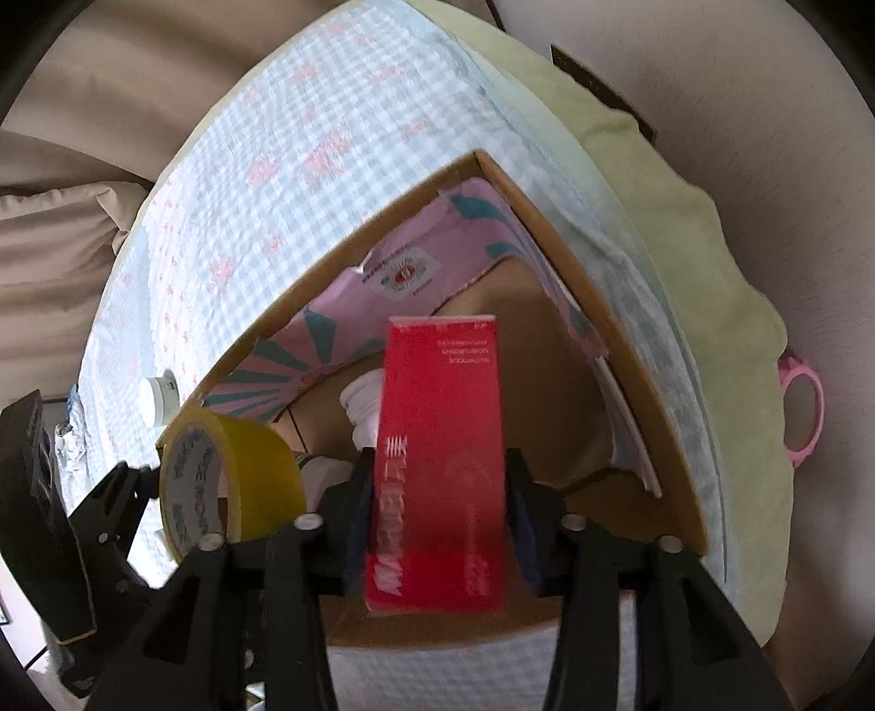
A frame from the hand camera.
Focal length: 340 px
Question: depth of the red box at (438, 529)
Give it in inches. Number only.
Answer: 3.6

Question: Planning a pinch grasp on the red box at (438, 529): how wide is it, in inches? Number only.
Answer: 1.6

